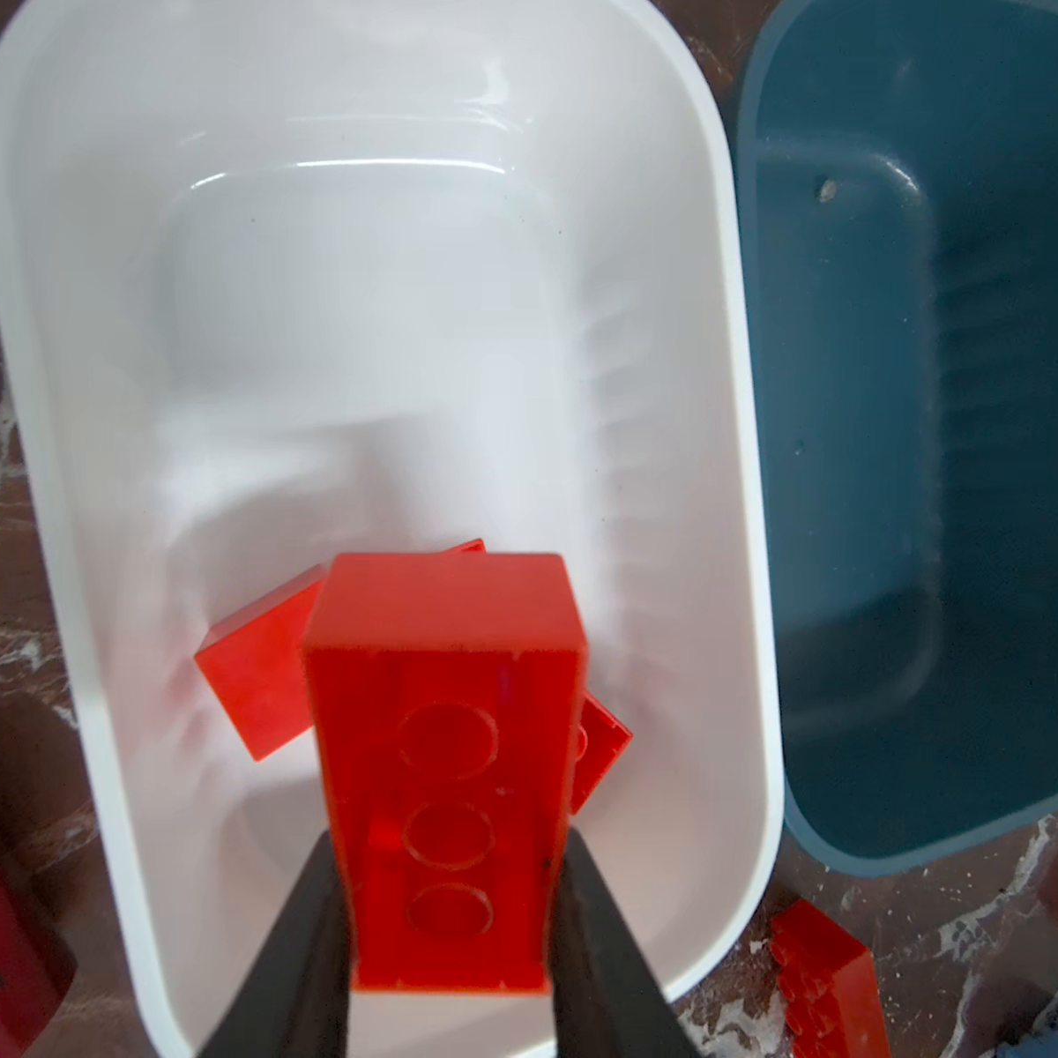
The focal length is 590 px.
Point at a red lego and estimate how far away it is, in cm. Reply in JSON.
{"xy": [445, 651], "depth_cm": 6.5}
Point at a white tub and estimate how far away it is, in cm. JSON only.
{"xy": [362, 233], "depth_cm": 18.4}
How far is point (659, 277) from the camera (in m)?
0.166
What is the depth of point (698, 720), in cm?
17.8
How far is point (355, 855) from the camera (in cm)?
7.9
